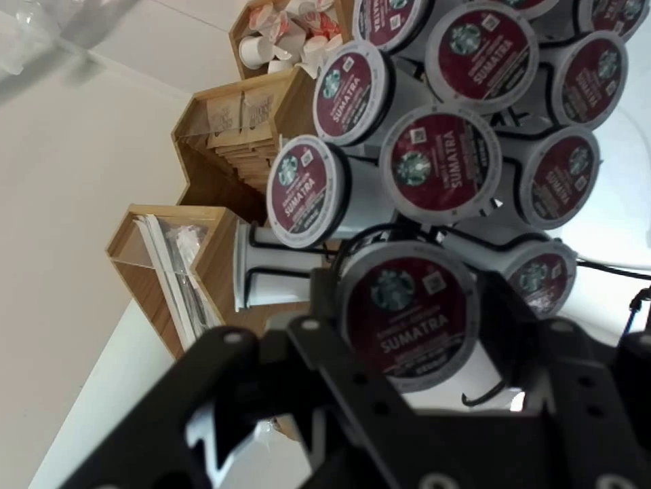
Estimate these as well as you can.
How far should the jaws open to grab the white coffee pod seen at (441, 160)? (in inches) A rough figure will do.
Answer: 2
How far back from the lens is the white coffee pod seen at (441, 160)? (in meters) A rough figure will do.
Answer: 0.20
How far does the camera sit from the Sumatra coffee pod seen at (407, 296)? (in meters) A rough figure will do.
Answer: 0.15
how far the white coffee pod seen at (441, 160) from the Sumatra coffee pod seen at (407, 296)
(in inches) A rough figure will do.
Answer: 3
